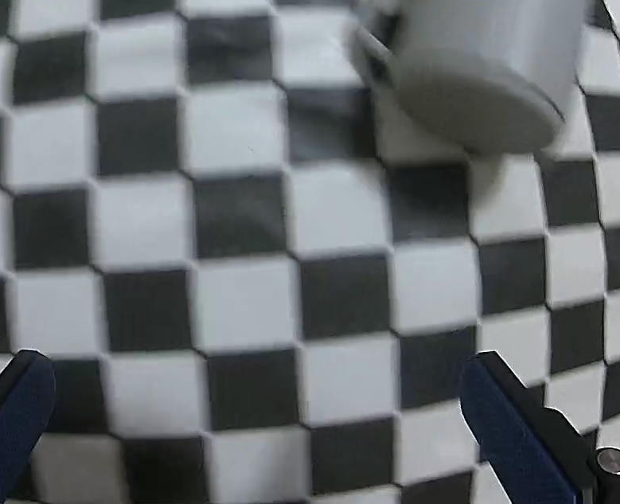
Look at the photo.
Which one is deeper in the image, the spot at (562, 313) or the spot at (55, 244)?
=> the spot at (562, 313)
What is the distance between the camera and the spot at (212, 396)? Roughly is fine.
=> ~21 centimeters
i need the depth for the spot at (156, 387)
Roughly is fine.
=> ~20 centimeters
